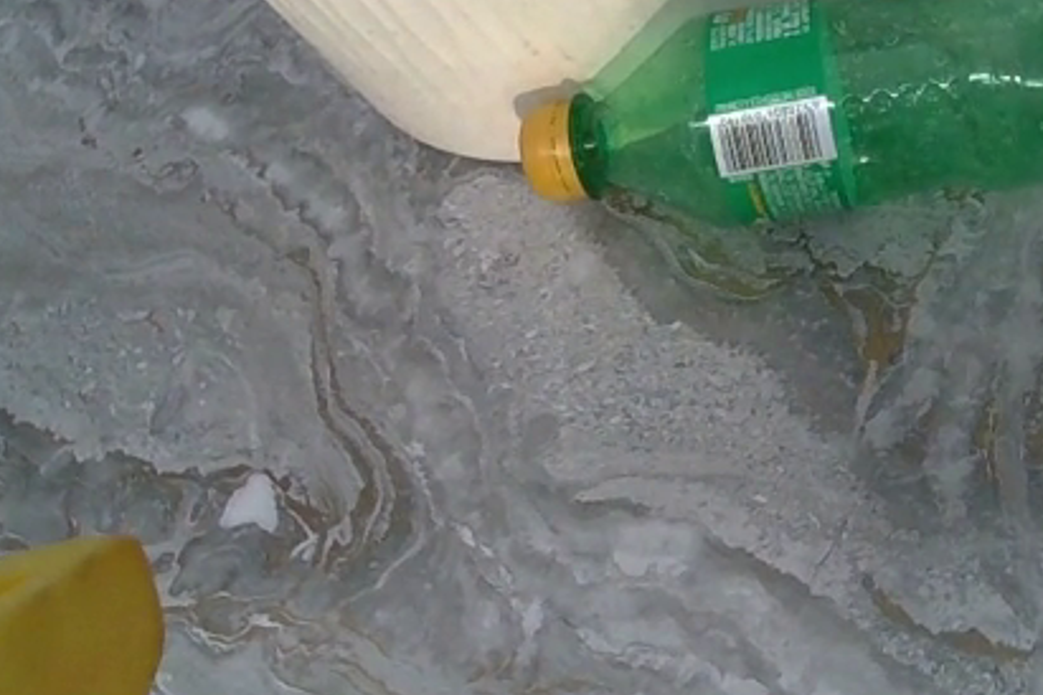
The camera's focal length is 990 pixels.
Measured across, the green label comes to 1.3in.
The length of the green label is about 2.2in.
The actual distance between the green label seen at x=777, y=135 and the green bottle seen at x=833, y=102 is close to 0.6in.
